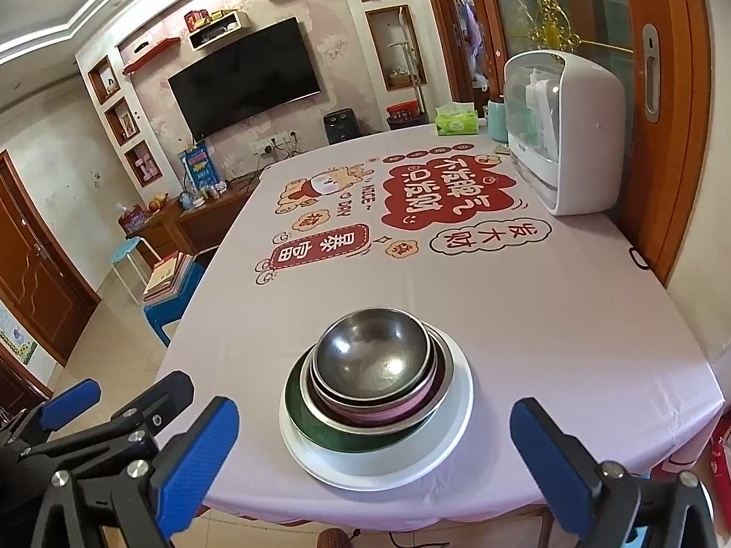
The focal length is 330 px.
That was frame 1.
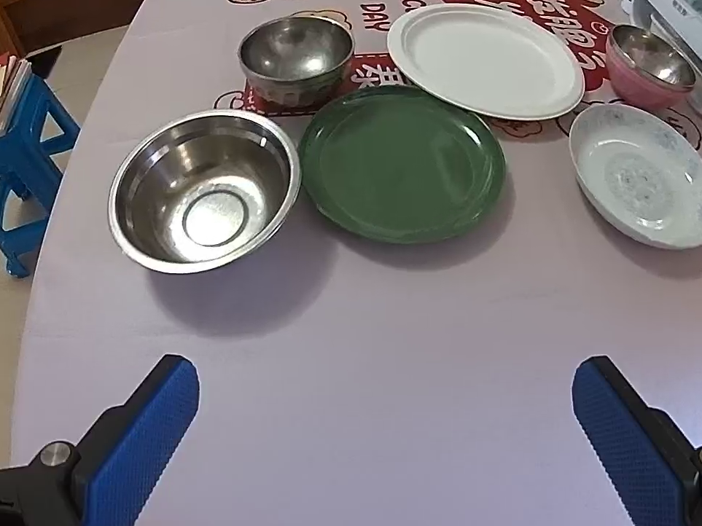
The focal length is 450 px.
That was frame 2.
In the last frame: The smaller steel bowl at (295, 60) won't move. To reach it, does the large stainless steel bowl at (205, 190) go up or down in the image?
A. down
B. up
B
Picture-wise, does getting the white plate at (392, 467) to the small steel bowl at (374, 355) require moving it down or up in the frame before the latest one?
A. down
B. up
B
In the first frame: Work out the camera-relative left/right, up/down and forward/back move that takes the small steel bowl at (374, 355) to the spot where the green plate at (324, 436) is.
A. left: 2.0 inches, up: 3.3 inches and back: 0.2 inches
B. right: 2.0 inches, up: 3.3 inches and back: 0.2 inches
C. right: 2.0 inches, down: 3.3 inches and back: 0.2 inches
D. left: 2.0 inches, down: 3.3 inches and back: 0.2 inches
D
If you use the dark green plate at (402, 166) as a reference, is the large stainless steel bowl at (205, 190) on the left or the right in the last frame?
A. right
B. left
B
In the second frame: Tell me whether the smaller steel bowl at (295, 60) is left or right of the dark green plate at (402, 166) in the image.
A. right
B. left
B
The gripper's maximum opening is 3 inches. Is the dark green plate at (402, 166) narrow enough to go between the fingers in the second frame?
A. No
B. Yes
A
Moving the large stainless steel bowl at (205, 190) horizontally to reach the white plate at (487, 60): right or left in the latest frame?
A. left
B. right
B
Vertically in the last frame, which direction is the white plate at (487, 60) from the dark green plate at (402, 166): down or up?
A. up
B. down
A
